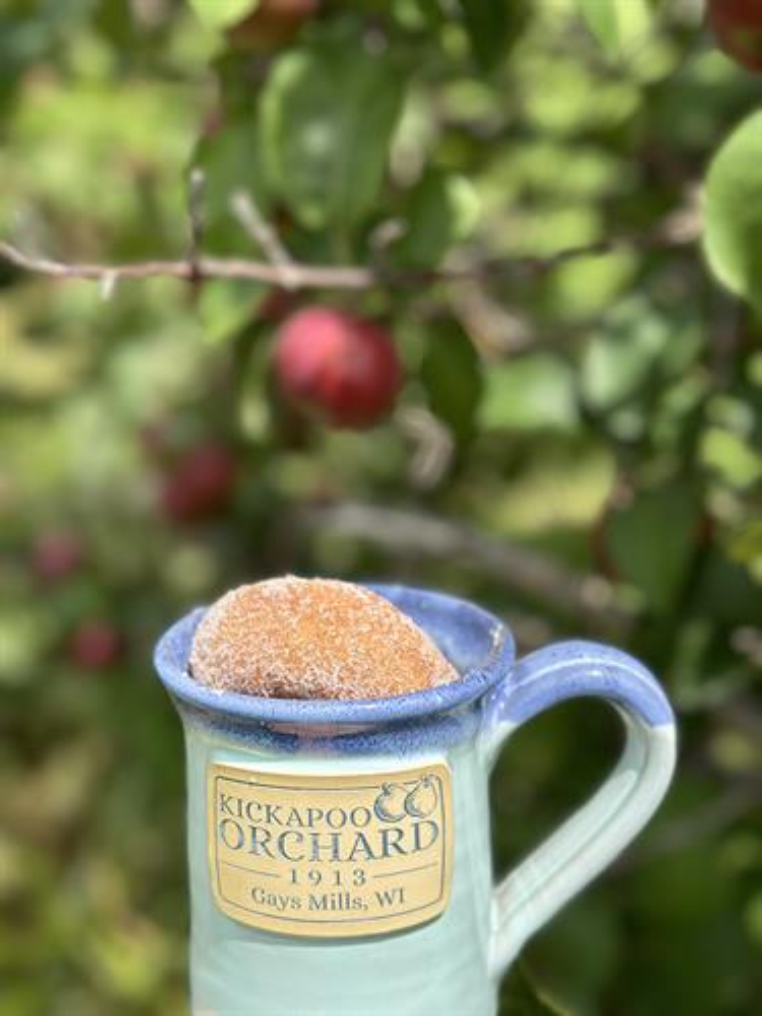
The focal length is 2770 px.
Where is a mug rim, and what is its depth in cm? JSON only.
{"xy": [342, 710], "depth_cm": 70.9}
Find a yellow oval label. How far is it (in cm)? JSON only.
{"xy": [330, 848], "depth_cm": 72.6}
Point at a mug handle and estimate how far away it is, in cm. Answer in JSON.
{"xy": [608, 803], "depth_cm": 76.4}
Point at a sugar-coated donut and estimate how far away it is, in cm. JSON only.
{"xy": [313, 643], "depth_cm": 73.4}
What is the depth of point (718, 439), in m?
1.062
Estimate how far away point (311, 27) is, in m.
1.013
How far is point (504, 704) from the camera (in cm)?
75.7
